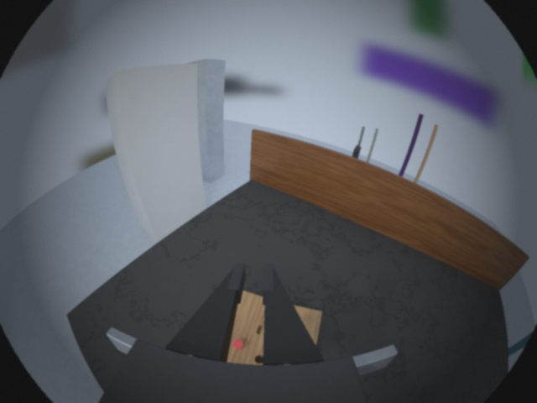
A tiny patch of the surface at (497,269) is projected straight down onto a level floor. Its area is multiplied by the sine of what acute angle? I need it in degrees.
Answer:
~0°
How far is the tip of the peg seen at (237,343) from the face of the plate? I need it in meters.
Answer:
~0.019 meters
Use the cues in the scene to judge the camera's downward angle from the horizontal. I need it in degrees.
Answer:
~36°
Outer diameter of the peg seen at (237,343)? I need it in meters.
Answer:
~0.016 meters
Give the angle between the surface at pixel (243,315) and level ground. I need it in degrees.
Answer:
~0°
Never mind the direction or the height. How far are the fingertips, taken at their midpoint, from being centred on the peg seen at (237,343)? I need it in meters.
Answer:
~0.033 meters
